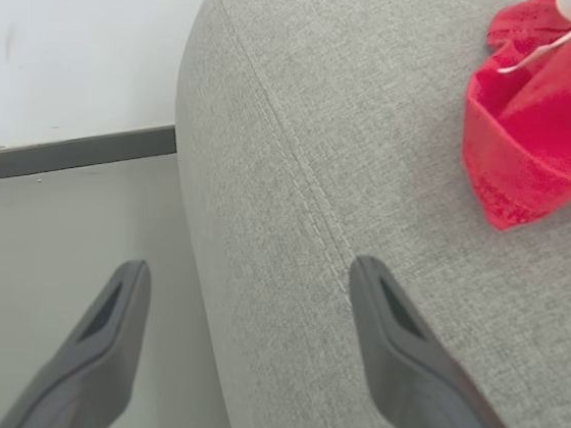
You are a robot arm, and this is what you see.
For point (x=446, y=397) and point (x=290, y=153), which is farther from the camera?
Point (x=290, y=153) is further.
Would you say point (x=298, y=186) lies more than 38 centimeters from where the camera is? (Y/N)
N
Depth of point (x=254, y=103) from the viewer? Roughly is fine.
Looks like 26 centimeters.
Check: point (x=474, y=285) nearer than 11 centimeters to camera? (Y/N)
N
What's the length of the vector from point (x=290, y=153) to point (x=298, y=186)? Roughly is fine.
About 2 centimeters apart.
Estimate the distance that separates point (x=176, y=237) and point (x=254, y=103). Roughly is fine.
About 43 centimeters apart.
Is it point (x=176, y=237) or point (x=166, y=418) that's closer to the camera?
That would be point (x=166, y=418).
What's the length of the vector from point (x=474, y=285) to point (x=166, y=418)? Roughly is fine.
It comes to 41 centimeters.
